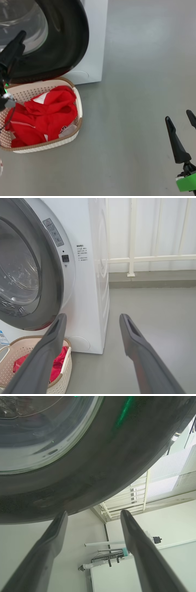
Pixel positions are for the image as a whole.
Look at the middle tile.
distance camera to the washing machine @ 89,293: 476 mm
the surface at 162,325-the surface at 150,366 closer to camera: The surface at 150,366
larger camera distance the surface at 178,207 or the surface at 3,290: The surface at 178,207
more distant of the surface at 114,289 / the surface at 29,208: The surface at 114,289
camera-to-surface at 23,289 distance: 553 mm
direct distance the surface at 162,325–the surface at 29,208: 830 mm
